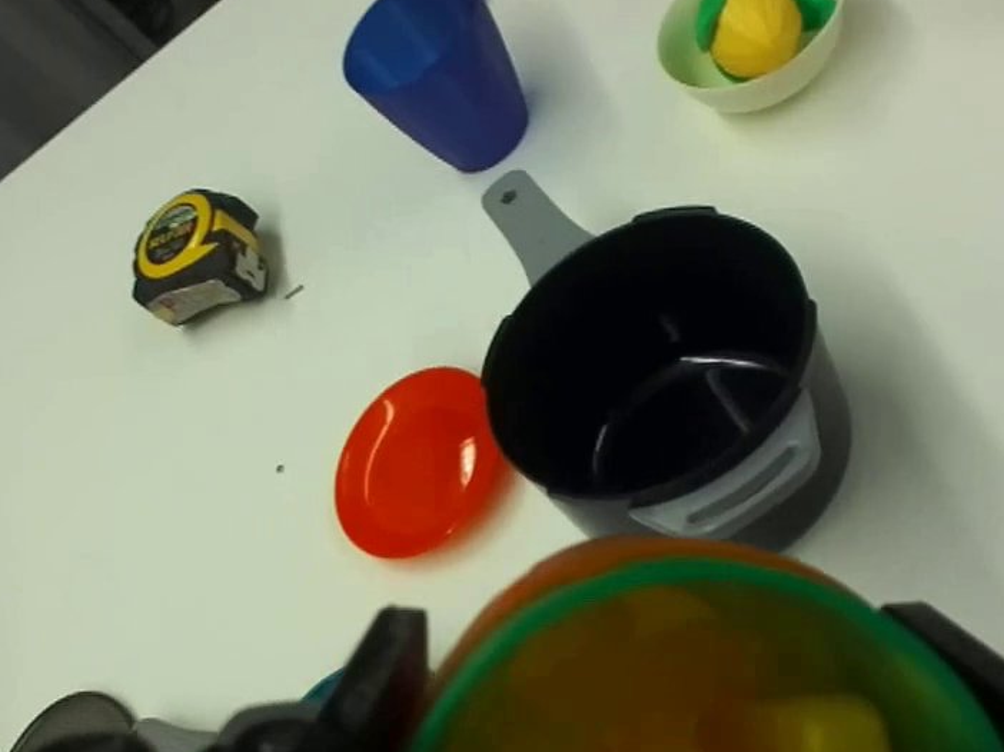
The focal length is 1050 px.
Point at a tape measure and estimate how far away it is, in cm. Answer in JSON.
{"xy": [202, 270], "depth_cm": 61.0}
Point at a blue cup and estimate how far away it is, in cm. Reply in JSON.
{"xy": [431, 73], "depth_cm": 50.1}
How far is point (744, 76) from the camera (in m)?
0.447
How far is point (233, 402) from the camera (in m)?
0.609
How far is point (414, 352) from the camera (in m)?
0.540
